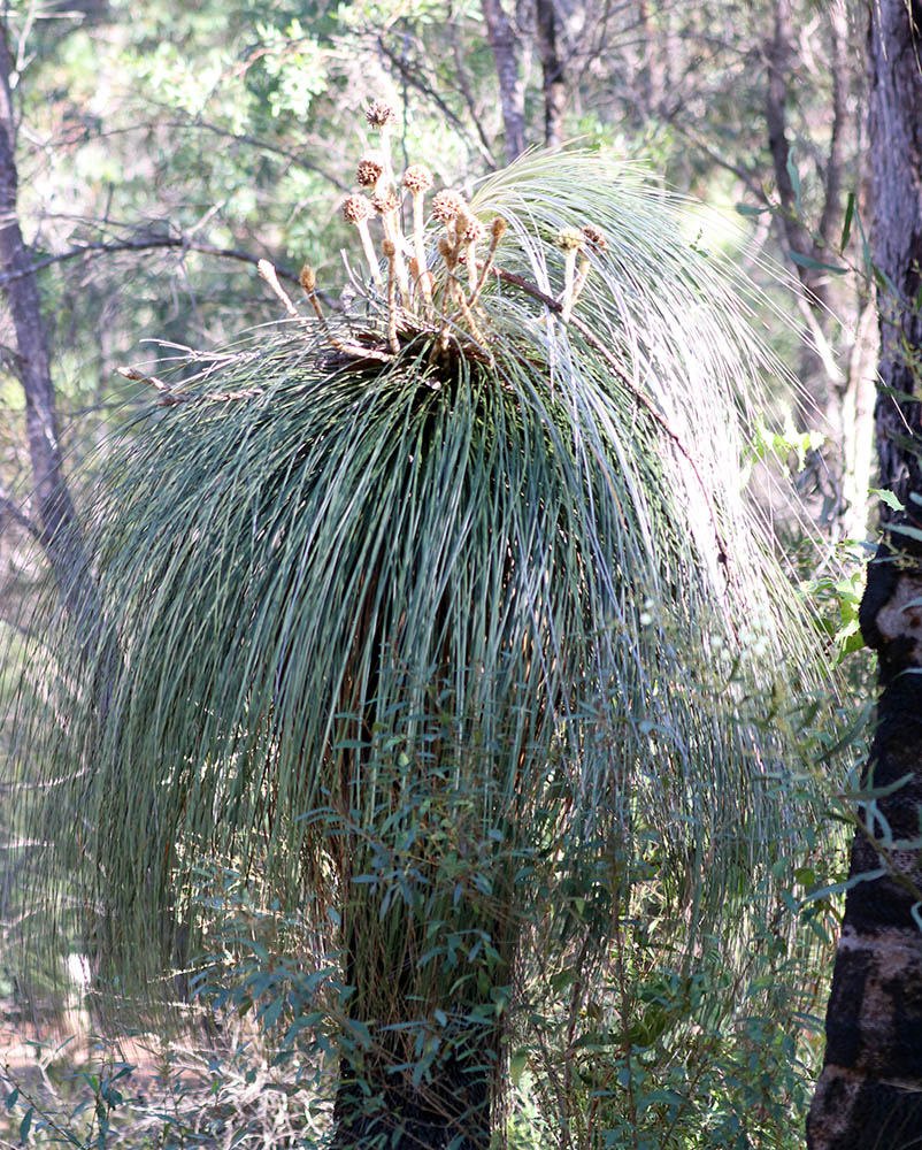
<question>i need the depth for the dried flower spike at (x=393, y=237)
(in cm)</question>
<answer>313.6 cm</answer>
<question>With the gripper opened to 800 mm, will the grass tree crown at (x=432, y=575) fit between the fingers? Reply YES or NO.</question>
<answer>NO</answer>
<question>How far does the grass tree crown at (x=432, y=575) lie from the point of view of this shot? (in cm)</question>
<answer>291.2 cm</answer>
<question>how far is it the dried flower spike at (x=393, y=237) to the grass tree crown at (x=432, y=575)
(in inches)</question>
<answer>24.7 in</answer>
